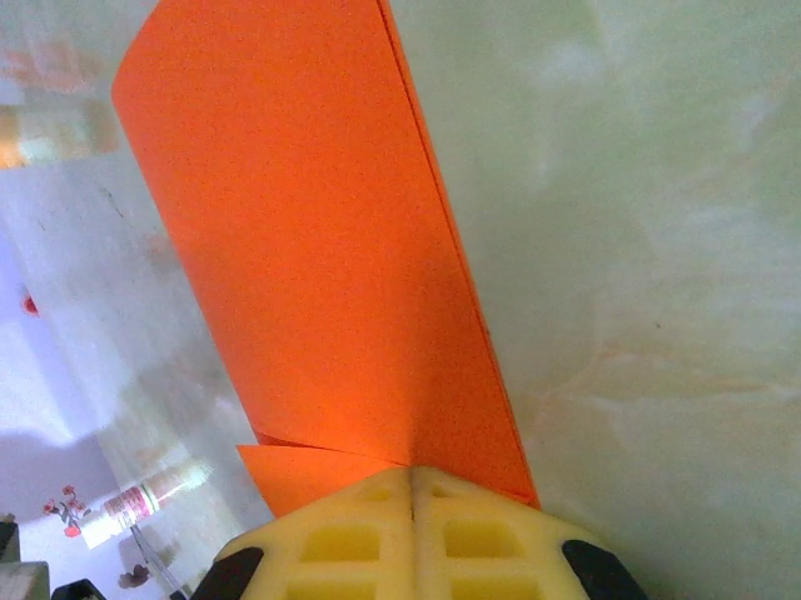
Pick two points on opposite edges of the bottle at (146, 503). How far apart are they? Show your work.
Real size ≈ 2.8 cm
Edges: (136, 485), (152, 513)
Size in pixels = √((152 - 136)² + (513 - 485)²) = 32 px
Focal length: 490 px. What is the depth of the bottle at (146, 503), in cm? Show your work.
Distance from the camera = focal length × real size / size in pixels = 490 × 2.8 / 32 = 42.9 cm
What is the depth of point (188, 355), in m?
0.177
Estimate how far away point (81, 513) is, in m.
0.651
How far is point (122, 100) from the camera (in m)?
0.133
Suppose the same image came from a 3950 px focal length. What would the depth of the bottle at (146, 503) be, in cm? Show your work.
Distance from the camera = focal length × real size / size in pixels = 3950 × 2.8 / 32 = 345.6 cm
